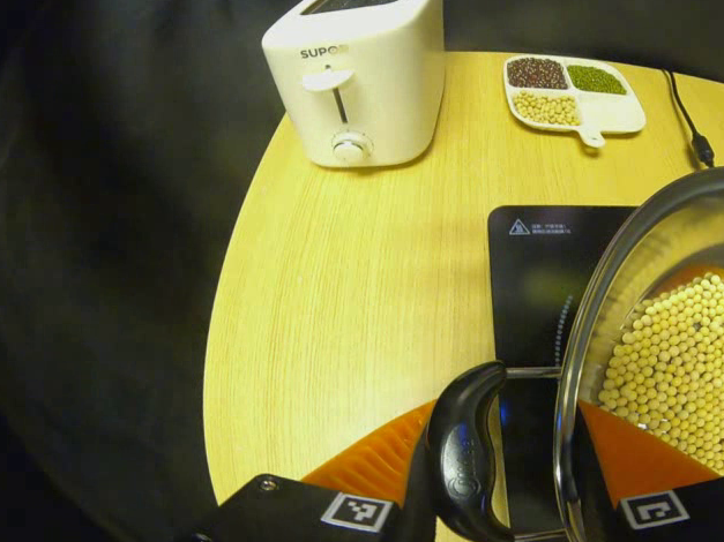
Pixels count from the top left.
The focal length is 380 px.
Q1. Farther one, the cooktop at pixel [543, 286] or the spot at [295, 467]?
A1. the spot at [295, 467]

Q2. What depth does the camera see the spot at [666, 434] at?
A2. 5 inches

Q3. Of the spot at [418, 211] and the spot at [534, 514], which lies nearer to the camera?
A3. the spot at [534, 514]

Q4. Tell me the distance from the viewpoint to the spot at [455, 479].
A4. 4 inches

